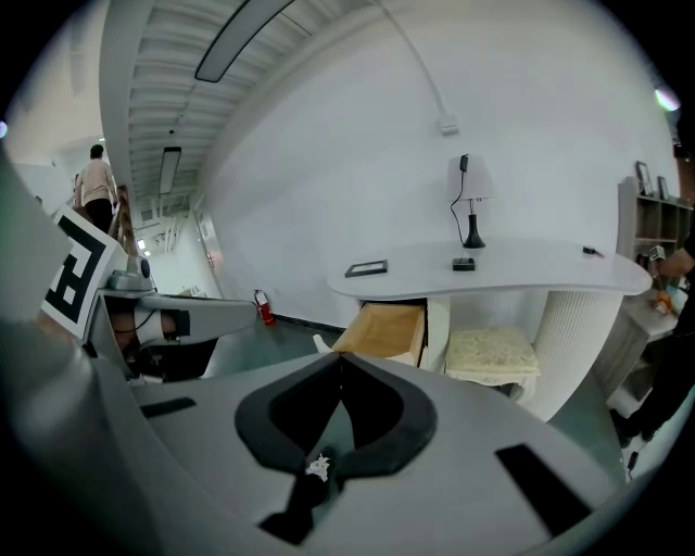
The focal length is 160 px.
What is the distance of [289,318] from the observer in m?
1.814

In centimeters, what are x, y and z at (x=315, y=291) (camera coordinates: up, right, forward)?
(-15.7, -26.6, 142.0)

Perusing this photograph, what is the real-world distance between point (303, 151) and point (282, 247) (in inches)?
32.06

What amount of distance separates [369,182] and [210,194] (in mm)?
2528

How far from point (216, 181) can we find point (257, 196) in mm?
1103

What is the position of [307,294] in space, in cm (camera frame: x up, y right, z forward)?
(-19.6, -35.1, 149.2)

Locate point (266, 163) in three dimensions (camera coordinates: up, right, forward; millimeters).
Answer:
(966, -692, 1198)

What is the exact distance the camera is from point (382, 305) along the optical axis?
23.81 inches

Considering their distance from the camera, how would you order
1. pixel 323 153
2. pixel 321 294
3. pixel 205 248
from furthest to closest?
pixel 205 248 > pixel 321 294 > pixel 323 153

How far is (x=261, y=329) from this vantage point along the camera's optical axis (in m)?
1.872

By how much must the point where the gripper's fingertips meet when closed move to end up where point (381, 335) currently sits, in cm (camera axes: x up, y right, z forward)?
(-18.3, 14.5, 49.5)

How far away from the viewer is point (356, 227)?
3.338 feet

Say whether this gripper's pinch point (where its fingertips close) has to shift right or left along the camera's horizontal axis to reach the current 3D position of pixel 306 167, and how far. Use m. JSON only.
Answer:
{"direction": "left", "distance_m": 0.269}

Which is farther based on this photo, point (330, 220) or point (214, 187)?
point (214, 187)

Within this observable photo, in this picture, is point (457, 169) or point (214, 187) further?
point (214, 187)

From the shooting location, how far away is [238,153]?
134.4 centimetres

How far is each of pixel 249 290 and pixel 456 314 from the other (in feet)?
7.869

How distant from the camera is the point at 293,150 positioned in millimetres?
1031

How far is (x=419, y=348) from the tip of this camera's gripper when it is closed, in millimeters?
445

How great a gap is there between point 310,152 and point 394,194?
0.675 m

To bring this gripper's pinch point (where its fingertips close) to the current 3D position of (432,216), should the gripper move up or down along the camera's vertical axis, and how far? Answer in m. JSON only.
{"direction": "up", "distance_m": 0.353}

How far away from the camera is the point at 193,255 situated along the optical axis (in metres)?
3.326

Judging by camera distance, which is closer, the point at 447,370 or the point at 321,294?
the point at 447,370

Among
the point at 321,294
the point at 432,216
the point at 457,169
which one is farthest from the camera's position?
the point at 321,294

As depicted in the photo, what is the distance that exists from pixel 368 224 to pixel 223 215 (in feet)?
6.834

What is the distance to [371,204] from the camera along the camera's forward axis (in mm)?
916

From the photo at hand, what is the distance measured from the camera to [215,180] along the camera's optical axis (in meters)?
1.740
